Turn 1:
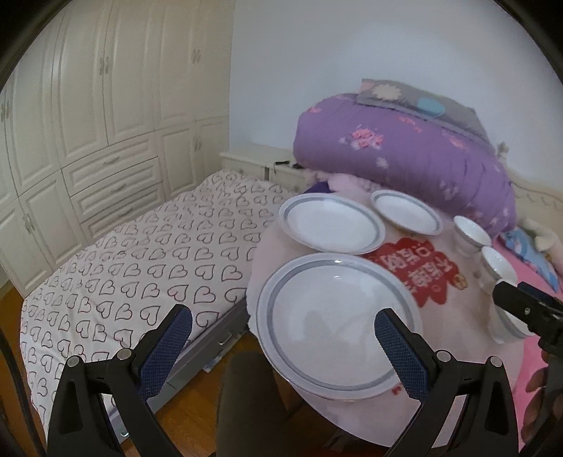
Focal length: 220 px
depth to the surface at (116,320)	59.8 cm.
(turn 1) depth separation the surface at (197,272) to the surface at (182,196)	49.6 cm.
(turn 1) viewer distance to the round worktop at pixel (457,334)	21.3 cm.
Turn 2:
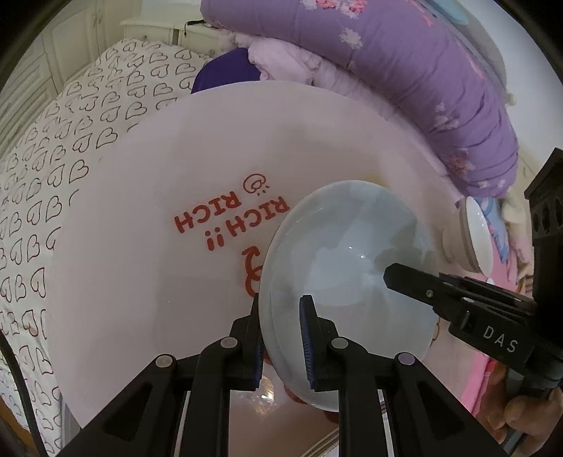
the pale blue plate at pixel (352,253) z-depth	15.1 cm.
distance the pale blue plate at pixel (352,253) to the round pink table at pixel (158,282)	13.7 cm.
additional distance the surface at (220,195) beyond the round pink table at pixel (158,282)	2.9 cm.
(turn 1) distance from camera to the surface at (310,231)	38.4 cm.
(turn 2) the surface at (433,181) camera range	29.6 cm.
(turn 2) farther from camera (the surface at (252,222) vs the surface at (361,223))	The surface at (252,222).
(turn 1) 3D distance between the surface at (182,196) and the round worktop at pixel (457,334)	151.6 cm.
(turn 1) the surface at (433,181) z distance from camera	59.0 cm.
